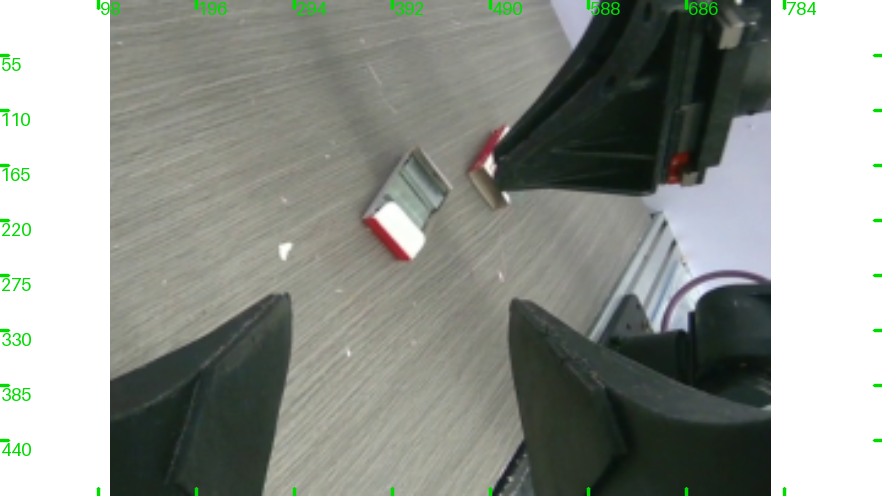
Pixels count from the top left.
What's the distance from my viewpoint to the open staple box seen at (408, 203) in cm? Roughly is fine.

~33 cm.

